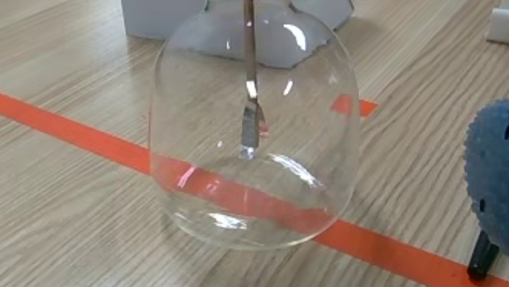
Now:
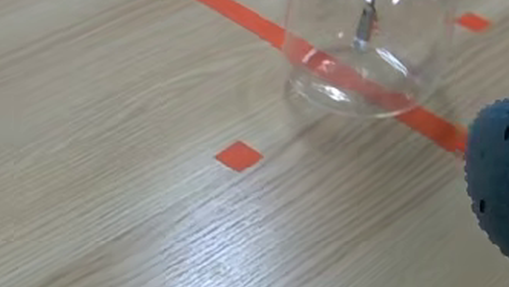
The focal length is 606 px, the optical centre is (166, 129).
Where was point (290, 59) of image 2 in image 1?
[162, 184]
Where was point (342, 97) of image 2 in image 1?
[240, 225]
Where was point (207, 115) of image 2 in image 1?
[66, 285]
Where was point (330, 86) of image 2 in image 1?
[221, 214]
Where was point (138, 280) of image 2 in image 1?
out of view
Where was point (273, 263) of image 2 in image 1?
out of view
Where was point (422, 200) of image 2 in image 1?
out of view
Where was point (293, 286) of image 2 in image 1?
out of view
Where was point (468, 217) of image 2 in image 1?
out of view
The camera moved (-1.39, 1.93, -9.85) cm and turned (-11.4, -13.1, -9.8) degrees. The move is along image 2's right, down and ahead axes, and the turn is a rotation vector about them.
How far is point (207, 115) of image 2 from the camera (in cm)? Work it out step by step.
In image 1: (66, 285)
Lens distortion: small
Corrected for the turn = (66, 285) rotated by (11.4, 13.1, 9.8) degrees = (192, 153)
Shift in y = 153 - 115 = 38 px
Pixels from centre = 153 - 129 = 24 px
Depth = (focal length × move down - pixels from centre × move ahead) / shift = (606 × 1.93 - 24 × (-9.85)) / 38 = (1169.58 - (-236.4)) / 38 = 1405.98 / 38 = 37.0 cm
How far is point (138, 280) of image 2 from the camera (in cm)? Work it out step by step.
In image 1: out of view, so can't triangulate
Depth ≈ 27.8 cm
